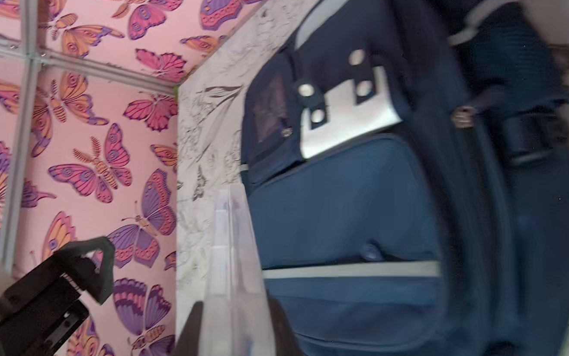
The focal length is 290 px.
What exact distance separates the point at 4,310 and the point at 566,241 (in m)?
0.416

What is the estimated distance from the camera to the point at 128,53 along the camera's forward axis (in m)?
0.713

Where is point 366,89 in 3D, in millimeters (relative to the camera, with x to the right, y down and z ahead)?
(74, -80, 287)

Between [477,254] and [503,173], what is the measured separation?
0.059 meters

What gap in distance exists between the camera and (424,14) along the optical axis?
27.4 centimetres

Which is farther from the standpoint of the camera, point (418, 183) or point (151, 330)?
point (151, 330)

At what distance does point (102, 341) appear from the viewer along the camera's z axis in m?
0.693

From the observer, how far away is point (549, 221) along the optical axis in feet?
0.746

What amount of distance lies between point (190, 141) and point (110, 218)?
29.0 cm

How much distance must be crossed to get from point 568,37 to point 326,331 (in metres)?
0.305

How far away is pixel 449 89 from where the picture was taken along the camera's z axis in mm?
253

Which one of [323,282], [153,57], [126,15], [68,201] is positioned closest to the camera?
[323,282]

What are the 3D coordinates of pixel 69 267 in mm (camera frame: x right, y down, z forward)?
(-208, 81, 260)

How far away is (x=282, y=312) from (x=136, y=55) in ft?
2.720

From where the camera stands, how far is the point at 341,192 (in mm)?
290

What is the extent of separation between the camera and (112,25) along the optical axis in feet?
1.987

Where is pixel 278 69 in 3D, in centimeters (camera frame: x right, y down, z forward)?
(-1.0, -14.9, 42.1)

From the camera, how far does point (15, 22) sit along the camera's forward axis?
54.2 cm

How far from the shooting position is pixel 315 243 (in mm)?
313

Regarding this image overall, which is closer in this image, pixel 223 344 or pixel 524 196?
pixel 223 344

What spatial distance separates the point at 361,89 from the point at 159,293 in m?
0.771

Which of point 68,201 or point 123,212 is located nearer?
point 68,201

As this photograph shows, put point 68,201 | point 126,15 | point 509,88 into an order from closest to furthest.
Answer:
point 509,88, point 126,15, point 68,201
